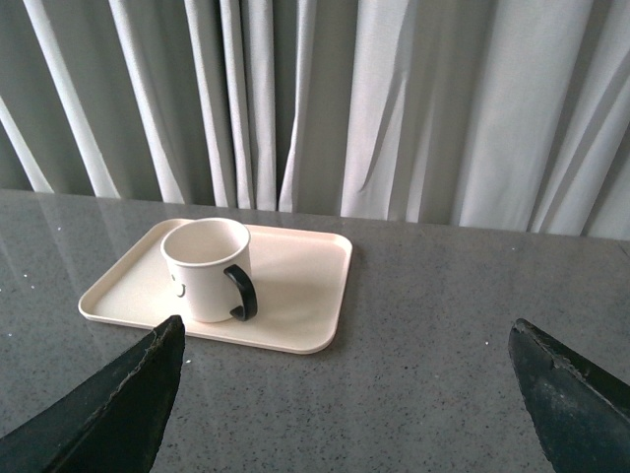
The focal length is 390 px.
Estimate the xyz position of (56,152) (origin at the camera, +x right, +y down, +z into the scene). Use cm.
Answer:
(-47.8, -16.4, 71.7)

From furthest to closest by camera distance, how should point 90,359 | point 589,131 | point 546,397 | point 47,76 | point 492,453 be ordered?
point 47,76 → point 589,131 → point 90,359 → point 492,453 → point 546,397

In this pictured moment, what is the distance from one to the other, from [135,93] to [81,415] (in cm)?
62.8

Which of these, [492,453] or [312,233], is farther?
[312,233]

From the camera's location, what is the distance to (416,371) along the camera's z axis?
38.8cm

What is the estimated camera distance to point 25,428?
62mm

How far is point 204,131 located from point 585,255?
610 millimetres

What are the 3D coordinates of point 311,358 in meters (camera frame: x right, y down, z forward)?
(-0.004, 0.120, 0.402)

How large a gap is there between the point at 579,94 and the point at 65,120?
31.30 inches

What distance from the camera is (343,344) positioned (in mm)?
419

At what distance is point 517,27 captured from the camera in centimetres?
45.5

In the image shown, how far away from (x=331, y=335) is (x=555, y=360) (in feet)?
1.123

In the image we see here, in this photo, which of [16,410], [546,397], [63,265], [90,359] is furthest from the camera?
[63,265]

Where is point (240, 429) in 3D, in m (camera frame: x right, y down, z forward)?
(-0.064, 0.162, 0.337)

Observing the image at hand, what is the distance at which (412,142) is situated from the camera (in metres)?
0.556

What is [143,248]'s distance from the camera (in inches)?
22.33

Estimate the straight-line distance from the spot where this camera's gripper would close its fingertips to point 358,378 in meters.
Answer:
0.303

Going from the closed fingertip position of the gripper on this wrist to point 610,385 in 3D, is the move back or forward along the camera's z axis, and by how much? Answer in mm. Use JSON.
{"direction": "back", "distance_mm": 27}

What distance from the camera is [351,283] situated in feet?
1.659

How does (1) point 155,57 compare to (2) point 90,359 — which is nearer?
(2) point 90,359

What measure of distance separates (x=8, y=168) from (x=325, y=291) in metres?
0.680

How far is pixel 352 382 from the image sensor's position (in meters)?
0.377

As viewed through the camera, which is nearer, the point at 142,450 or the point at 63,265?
the point at 142,450

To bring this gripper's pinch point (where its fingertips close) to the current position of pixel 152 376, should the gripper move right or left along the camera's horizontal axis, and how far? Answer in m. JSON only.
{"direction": "left", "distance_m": 0.042}

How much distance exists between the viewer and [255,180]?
25.87 inches

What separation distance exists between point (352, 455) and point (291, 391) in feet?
0.265

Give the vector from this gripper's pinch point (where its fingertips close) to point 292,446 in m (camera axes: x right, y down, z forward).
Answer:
(-0.027, 0.148, 0.223)
